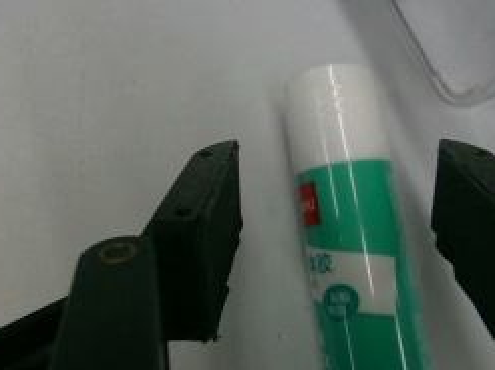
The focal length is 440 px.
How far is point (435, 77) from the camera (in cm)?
13.6
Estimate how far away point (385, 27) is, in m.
0.14
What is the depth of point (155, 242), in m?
0.07
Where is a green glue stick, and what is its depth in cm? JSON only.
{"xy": [359, 270], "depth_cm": 9.7}
